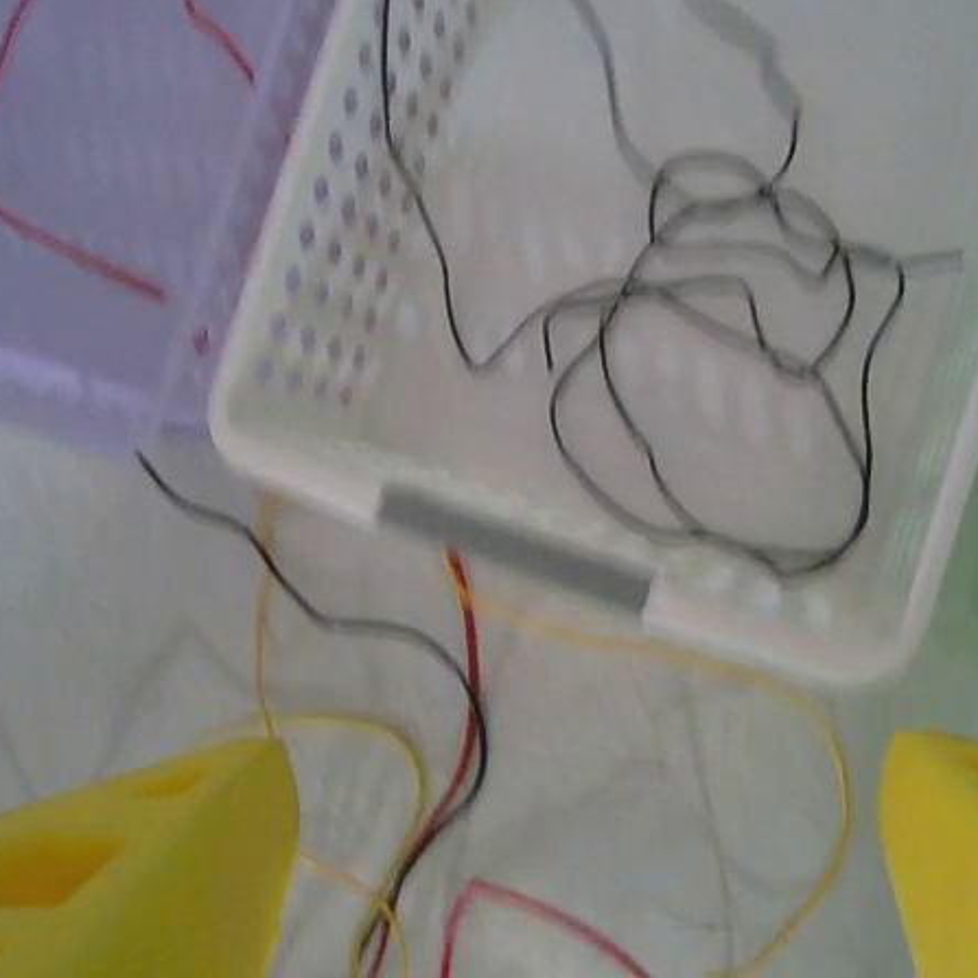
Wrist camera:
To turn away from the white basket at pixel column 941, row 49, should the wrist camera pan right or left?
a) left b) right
a)

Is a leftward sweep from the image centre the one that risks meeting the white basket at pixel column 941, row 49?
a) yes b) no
b)

